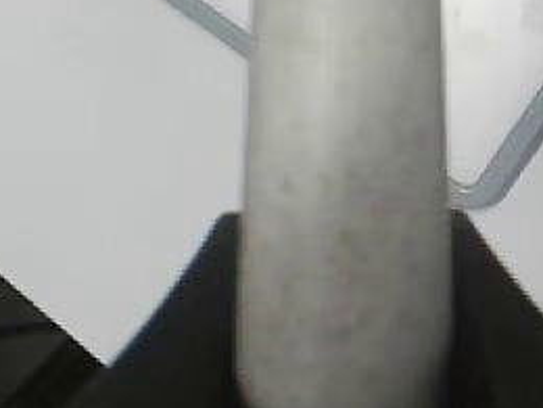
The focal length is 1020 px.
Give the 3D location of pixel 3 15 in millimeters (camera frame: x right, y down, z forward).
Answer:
(-104, -73, 402)

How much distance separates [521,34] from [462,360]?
25.3 centimetres

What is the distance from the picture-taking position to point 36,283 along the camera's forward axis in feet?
1.373

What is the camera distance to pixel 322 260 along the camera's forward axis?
0.296ft

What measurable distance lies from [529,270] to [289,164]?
0.892ft

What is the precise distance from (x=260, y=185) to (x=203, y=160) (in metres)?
0.290

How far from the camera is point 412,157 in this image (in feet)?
0.301

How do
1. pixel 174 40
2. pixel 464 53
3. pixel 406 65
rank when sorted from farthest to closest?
pixel 174 40 > pixel 464 53 > pixel 406 65

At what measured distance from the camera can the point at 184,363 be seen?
0.089 metres

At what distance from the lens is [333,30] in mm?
90

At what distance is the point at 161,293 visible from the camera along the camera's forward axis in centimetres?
40.0

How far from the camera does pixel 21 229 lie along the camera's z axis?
0.416 metres

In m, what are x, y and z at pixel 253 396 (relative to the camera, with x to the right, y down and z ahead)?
(-0.001, 0.017, 0.094)

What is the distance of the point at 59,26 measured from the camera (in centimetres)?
39.4

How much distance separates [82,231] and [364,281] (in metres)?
0.327

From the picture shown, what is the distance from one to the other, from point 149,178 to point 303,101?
30.6cm

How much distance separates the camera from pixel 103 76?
39.2 cm

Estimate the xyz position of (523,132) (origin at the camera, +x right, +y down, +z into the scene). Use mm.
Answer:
(83, -23, 333)

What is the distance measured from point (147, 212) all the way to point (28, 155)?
5.4 cm

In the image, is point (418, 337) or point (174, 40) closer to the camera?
point (418, 337)

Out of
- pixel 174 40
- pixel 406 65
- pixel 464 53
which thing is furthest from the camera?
pixel 174 40

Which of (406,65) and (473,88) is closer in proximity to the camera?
(406,65)
